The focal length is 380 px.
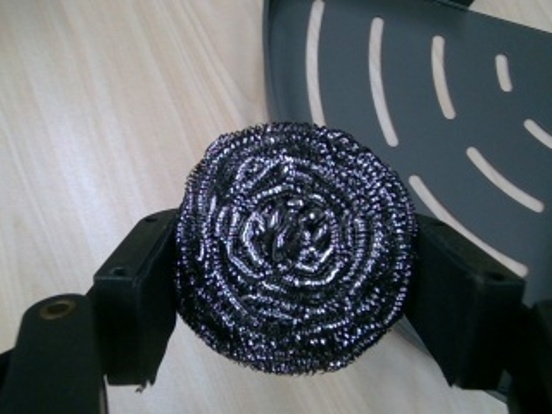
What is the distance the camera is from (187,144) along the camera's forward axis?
0.233 metres

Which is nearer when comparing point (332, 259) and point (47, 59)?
point (332, 259)

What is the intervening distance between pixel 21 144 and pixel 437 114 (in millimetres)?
263

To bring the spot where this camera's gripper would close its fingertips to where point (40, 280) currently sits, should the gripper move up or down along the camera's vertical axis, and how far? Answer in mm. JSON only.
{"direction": "down", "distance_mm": 36}

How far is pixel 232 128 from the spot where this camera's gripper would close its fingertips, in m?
0.138

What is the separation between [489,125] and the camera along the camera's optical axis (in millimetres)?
238

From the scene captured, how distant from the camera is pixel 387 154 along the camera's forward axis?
0.765 feet

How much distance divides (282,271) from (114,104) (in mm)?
211

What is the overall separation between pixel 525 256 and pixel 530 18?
0.500ft

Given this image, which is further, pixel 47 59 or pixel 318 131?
pixel 47 59

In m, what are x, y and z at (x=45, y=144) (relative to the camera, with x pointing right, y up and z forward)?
(-0.148, 0.040, 0.229)

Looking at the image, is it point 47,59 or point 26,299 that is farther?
point 47,59

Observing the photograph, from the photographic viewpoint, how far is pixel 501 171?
0.234 meters

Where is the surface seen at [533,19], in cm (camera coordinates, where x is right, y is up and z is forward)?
(16.4, 12.0, 25.0)

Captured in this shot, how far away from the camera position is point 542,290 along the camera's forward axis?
22.4 centimetres

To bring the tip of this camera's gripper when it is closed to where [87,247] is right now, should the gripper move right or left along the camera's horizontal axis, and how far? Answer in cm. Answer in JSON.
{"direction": "left", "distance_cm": 11.7}

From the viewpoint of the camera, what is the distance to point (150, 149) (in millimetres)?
232

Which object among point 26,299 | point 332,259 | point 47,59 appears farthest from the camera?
point 47,59

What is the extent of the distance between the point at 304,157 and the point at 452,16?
0.763 ft

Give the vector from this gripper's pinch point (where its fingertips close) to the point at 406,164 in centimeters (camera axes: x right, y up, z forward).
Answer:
(7.7, 3.4, 12.0)

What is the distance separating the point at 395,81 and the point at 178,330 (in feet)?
0.664

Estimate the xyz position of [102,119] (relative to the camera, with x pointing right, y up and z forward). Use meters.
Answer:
(-0.111, 0.056, 0.233)

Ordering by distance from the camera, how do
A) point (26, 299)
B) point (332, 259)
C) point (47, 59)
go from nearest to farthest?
1. point (332, 259)
2. point (26, 299)
3. point (47, 59)

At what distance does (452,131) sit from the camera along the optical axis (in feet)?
0.776

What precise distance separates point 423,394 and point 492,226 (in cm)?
10.5

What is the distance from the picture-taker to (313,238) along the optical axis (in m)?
0.070

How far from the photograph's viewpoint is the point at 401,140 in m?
0.235
